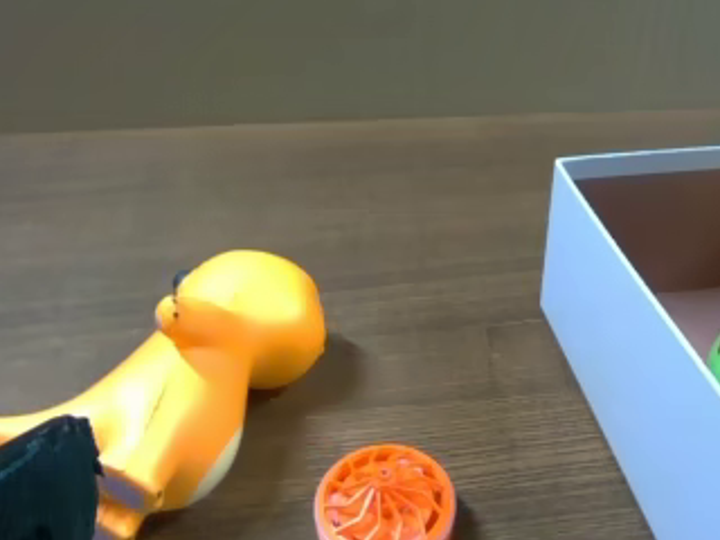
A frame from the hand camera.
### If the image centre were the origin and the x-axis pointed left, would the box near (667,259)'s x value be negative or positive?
negative

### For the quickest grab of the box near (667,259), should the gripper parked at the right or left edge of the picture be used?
right

